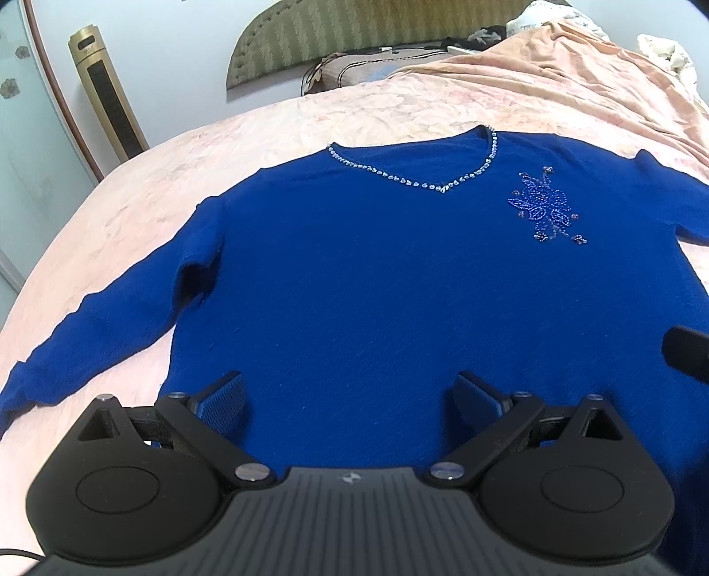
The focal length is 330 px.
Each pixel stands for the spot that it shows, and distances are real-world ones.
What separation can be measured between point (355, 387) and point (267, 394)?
4.9 cm

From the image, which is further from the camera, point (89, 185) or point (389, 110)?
point (89, 185)

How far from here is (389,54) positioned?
1.04 meters

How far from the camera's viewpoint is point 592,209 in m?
0.22

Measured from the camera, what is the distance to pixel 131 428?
0.07m

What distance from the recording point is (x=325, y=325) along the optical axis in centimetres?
19.6

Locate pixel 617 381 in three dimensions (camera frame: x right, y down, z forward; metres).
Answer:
(0.146, 0.048, 0.133)

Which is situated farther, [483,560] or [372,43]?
[372,43]

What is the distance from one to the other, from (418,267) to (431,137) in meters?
0.23

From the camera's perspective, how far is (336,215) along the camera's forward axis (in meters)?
0.27

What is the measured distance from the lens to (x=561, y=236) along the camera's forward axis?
0.692 ft

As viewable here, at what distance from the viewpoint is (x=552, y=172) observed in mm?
266

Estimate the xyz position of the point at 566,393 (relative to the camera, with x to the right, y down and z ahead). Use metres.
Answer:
(0.111, 0.051, 0.138)

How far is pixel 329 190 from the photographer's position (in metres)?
0.30

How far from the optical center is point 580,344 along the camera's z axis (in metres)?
0.15

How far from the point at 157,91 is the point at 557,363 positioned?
1.55 metres

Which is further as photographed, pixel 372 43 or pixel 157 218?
pixel 372 43

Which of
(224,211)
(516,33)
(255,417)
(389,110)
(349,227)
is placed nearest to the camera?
(255,417)

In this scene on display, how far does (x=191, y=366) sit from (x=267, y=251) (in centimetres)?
10.7

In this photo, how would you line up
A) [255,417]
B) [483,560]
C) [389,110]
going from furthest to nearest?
[389,110], [255,417], [483,560]

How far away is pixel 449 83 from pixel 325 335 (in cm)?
55.3

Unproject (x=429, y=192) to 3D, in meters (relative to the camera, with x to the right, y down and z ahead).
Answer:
(0.067, -0.087, 0.269)

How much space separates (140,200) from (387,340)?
0.44 meters
